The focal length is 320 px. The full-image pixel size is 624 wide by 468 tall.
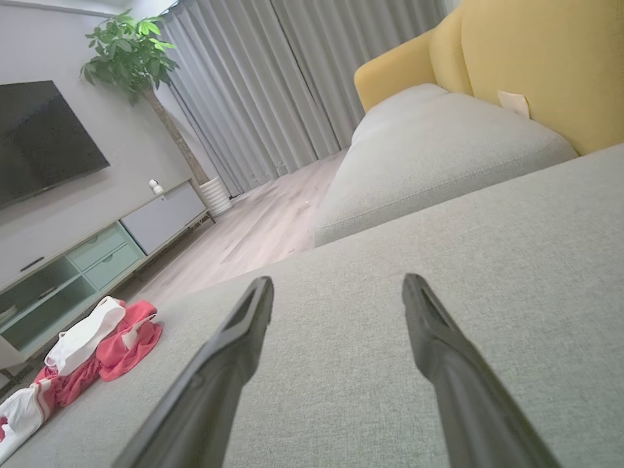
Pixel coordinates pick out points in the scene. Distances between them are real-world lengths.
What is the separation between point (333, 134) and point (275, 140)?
0.71 meters

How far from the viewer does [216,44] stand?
3.69m

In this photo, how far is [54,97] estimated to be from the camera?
2562 mm

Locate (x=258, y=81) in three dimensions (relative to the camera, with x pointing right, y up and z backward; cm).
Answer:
(-59.5, 170.2, -376.5)

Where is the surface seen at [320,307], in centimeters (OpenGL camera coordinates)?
(0.8, -7.7, -33.1)

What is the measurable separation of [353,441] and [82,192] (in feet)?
10.09

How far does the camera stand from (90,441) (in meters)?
0.33

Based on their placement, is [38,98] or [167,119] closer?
[38,98]

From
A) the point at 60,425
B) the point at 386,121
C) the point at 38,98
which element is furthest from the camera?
the point at 38,98

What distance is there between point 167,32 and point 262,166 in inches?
68.37

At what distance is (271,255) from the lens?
176.2cm

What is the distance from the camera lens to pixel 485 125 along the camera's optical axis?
753 millimetres

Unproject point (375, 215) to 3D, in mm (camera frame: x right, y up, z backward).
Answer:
(134, 39, -675)

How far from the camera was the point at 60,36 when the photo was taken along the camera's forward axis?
2.91m

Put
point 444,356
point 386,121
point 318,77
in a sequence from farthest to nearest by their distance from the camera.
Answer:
point 318,77
point 386,121
point 444,356

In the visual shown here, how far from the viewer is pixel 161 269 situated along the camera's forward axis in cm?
267.1

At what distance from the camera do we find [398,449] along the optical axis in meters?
0.18

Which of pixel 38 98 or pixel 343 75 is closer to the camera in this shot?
pixel 38 98

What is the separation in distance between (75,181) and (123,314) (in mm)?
2675

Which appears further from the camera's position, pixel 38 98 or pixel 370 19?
pixel 370 19

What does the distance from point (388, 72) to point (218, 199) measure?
211.9 centimetres

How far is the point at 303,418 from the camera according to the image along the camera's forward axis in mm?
224

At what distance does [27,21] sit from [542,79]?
3678mm
